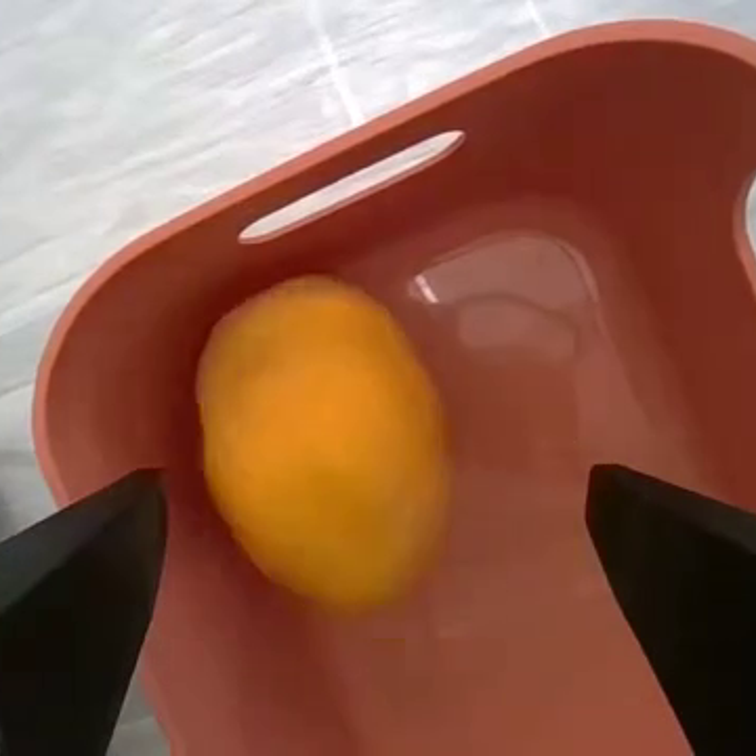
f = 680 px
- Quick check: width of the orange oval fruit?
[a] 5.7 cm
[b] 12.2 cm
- a
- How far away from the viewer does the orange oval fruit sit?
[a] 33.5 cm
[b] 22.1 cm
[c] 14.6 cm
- c
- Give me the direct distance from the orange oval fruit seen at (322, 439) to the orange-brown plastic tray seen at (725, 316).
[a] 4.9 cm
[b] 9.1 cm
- b
